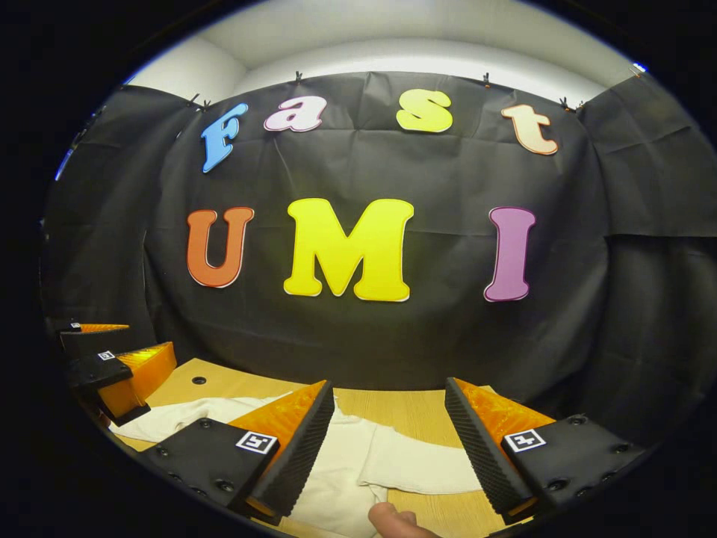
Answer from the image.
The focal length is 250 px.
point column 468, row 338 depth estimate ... 66 cm.
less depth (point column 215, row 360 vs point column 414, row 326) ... Point column 414, row 326.
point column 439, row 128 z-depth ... 67 cm.
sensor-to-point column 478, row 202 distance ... 64 cm.
